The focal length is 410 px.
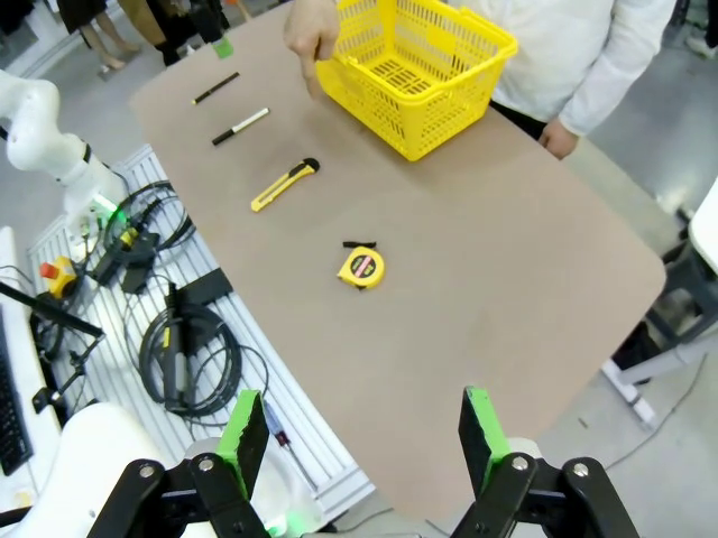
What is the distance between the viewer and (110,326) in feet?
2.983

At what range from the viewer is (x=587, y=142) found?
5.323 feet

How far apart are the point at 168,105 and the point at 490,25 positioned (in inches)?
32.53

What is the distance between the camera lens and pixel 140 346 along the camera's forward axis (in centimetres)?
80.6

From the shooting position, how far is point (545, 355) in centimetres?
52.2

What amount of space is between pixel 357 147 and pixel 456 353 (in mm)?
423

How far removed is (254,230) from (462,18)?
1.764 ft

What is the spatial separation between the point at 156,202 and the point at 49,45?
4183 mm

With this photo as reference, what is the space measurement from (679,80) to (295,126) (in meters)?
2.363

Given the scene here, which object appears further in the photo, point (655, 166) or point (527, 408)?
point (655, 166)

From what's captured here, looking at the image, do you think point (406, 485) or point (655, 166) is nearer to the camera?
point (406, 485)

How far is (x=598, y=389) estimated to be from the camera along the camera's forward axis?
52.87 inches

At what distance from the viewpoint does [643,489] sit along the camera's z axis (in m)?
1.136

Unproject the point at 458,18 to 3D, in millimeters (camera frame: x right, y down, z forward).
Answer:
(187, -463, 600)

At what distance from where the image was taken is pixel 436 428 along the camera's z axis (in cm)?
52.5

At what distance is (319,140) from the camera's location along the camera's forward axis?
77.4cm

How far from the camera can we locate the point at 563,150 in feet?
2.421

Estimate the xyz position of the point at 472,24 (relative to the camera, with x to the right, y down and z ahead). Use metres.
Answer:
(0.208, -0.443, 0.586)

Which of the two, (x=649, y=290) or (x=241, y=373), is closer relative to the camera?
(x=649, y=290)

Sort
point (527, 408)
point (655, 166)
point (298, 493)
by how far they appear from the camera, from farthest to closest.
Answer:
1. point (655, 166)
2. point (298, 493)
3. point (527, 408)

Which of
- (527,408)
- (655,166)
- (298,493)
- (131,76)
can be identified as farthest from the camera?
(131,76)

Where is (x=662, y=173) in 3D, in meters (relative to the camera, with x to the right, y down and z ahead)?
(1.448, -0.508, 1.473)

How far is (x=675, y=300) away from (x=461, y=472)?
4.773 ft
